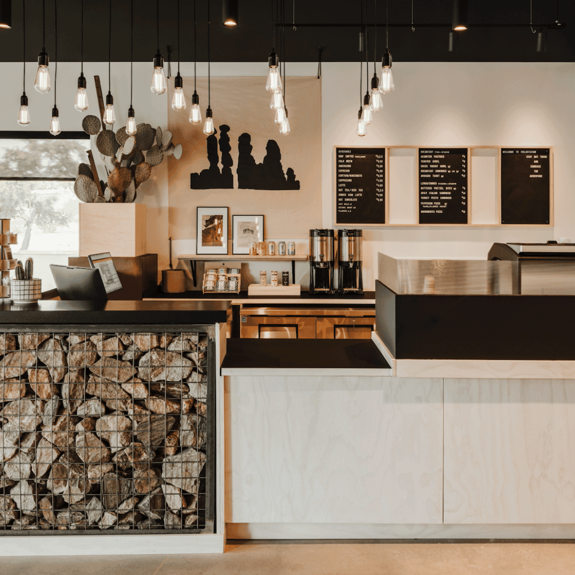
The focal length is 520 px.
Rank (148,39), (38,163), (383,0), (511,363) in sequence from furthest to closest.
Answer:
(38,163), (148,39), (383,0), (511,363)

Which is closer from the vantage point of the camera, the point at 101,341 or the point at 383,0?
the point at 101,341

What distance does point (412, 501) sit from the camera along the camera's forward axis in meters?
2.19

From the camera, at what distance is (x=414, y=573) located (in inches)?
80.0

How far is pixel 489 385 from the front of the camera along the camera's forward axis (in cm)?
216

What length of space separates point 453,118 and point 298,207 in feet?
5.22

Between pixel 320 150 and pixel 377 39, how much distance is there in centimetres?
104

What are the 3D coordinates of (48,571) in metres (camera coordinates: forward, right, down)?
(2.04, -0.95, 1.12)

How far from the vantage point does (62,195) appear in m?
4.84

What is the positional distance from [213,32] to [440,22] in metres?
1.68

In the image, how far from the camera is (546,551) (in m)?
2.18

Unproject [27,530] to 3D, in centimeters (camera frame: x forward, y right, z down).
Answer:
(216, -109, 102)

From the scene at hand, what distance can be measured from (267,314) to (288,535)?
6.96 feet

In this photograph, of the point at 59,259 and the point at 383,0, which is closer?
the point at 383,0

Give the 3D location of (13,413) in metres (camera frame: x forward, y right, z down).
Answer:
(2.15, -1.14, 0.53)

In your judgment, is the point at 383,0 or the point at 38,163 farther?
the point at 38,163

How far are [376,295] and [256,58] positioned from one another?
2.85 m

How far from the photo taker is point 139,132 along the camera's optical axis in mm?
4422

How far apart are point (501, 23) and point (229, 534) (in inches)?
152

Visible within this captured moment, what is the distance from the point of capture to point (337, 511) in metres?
2.20

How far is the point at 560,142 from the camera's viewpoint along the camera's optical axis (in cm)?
464

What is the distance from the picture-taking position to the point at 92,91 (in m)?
4.62

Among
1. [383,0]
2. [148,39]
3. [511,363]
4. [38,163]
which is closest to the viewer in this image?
[511,363]
